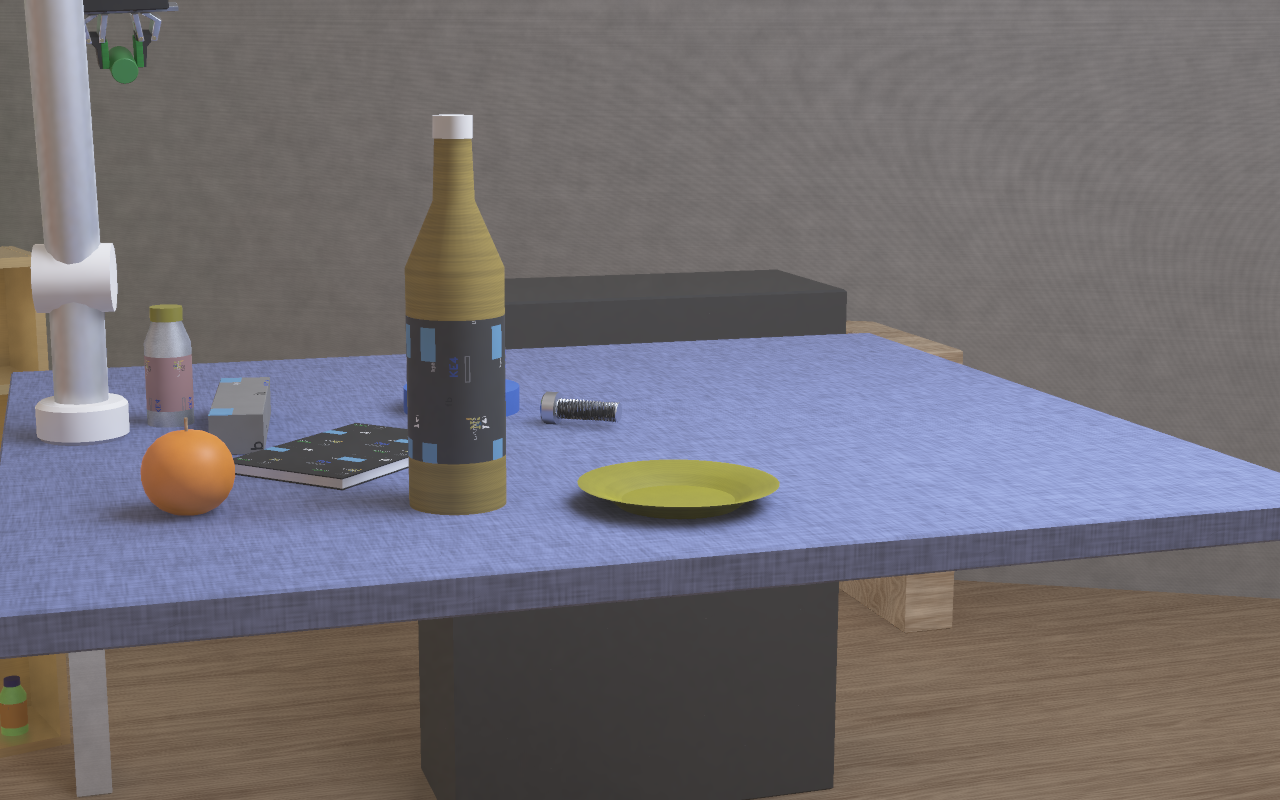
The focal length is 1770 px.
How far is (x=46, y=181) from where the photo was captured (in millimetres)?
1542

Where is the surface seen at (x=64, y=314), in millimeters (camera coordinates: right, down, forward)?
(-513, -76, 1575)

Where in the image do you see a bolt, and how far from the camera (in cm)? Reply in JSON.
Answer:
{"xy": [577, 409], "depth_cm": 167.2}

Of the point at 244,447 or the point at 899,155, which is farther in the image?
the point at 899,155

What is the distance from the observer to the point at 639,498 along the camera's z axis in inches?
54.68

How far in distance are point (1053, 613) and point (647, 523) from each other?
3041 millimetres

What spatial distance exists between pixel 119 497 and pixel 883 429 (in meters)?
0.701

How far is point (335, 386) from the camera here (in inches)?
73.90

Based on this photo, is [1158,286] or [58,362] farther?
[1158,286]

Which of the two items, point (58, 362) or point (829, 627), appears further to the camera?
point (829, 627)

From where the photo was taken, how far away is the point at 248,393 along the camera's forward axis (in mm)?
1640

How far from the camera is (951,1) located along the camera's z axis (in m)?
4.189

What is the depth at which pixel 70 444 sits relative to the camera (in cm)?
158.2

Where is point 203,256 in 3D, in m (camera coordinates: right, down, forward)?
(-1.152, -0.379, 4.661)

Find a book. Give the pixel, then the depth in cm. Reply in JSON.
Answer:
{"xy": [331, 457], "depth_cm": 149.8}

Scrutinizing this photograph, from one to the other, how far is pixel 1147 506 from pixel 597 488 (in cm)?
43.3

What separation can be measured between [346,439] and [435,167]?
0.336 metres

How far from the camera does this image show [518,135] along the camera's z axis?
4443 millimetres

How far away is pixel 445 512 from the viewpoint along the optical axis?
1351 millimetres
